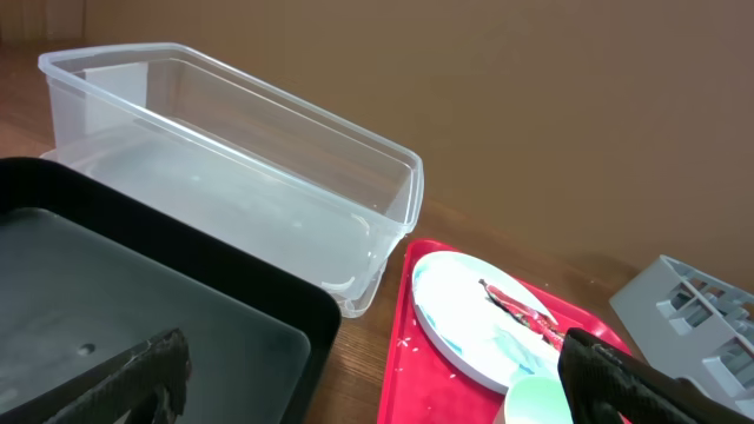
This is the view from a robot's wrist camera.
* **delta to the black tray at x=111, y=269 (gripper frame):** Left: 19.4 centimeters, down: 8.7 centimeters, forward: 16.0 centimeters
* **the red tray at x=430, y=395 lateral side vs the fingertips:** Right
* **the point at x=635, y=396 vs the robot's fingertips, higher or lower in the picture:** Lower
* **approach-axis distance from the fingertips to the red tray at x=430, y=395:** 13.8 centimeters
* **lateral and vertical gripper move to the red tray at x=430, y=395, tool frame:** Right: 4.3 centimeters, down: 19.1 centimeters
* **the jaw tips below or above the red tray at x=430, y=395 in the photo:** Above
